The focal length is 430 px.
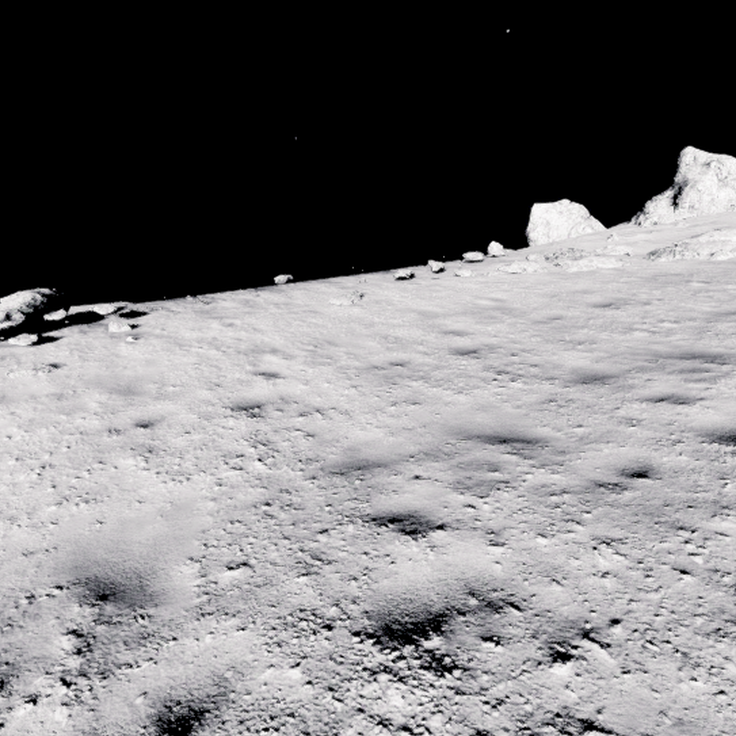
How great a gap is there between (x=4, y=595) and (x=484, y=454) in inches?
176

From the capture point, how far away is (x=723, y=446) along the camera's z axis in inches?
179

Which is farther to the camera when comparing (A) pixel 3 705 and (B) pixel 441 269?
(B) pixel 441 269

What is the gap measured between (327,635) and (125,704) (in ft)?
3.89

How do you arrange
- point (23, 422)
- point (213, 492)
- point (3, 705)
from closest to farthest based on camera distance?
point (3, 705) → point (213, 492) → point (23, 422)

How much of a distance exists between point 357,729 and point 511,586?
1.35 meters

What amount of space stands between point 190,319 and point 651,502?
32.8 ft

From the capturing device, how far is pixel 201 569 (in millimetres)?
3531

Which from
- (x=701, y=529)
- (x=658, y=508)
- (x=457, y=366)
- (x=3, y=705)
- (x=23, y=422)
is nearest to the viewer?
(x=3, y=705)

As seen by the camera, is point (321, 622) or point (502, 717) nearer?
point (502, 717)

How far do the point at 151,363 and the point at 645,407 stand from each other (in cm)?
782

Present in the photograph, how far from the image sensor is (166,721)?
96.1 inches

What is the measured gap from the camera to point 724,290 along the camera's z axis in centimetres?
992

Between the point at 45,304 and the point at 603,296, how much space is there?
13186 millimetres

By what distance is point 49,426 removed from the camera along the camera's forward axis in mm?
5905

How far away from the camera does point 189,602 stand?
322 centimetres

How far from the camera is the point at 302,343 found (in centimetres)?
883

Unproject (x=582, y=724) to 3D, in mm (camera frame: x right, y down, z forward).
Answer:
(1051, 1751, 2259)

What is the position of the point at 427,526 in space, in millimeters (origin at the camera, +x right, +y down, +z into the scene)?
(502, 1344, 3790)

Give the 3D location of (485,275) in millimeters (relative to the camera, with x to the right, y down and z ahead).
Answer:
(3645, -2888, 13433)

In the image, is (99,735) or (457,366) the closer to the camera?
(99,735)

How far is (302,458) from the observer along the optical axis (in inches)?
205

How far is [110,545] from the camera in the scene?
3943 mm
